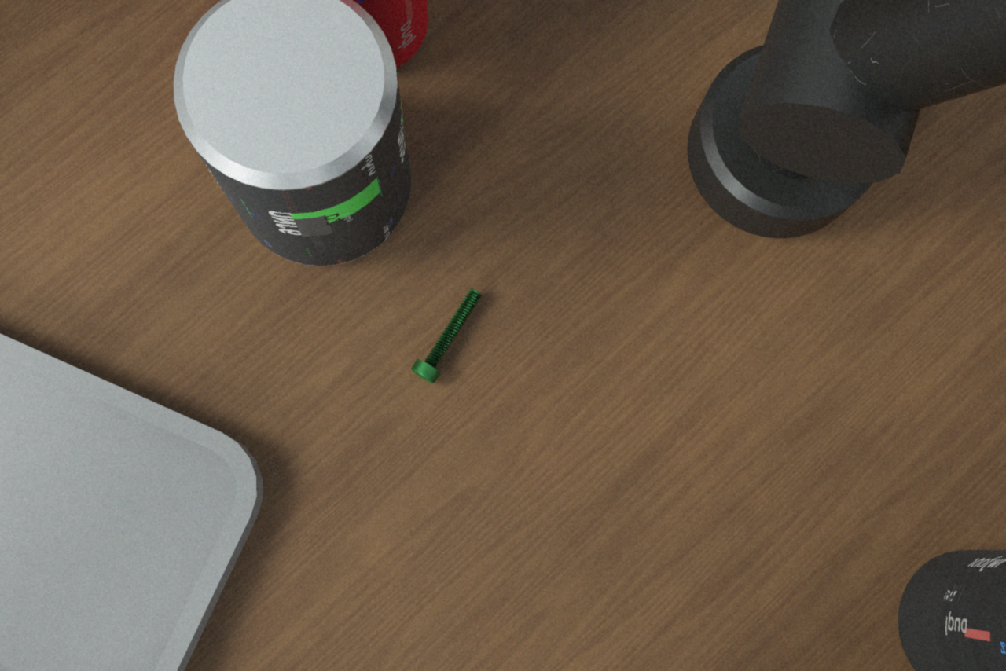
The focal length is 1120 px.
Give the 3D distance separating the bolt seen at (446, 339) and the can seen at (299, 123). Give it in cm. About 12.4 cm apart.
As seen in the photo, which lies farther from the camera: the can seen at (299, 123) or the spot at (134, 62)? The spot at (134, 62) is deeper.
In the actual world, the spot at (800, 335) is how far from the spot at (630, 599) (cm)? roughly 13.1 cm
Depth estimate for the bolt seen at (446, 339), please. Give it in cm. The bolt seen at (446, 339) sits about 45.9 cm away.
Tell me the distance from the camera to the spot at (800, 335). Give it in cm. The depth is 47.2 cm.
